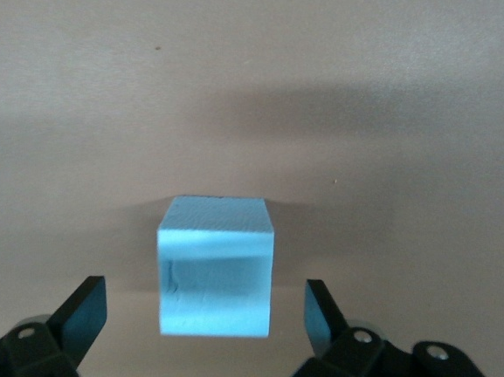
the blue block position wrt fingertips (m; count left and down and forward as positive) = (-0.005, -0.031, -0.003)
